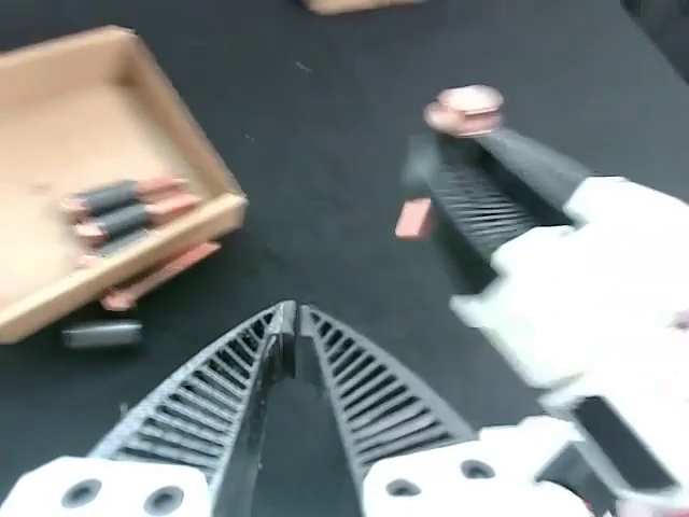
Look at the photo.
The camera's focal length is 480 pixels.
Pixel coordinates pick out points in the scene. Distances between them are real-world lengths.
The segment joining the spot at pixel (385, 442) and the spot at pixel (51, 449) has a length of 0.277 m.
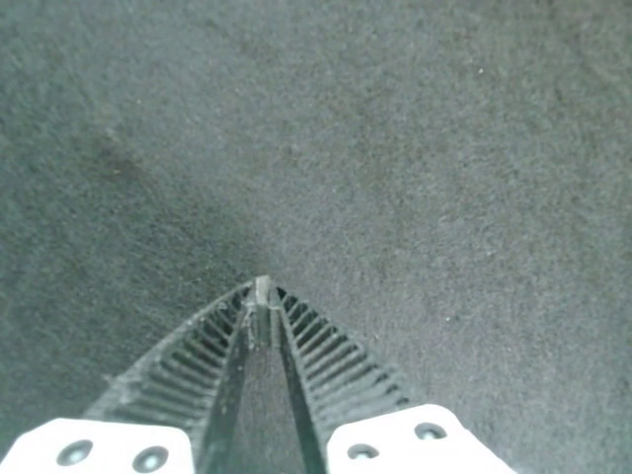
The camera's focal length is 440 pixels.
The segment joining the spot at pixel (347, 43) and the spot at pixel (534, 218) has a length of 0.112 m.
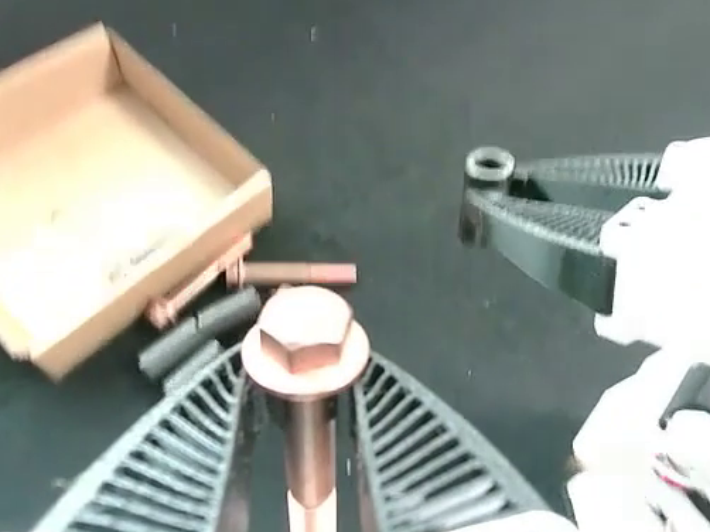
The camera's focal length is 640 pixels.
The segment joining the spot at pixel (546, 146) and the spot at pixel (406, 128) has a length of 0.110 m.
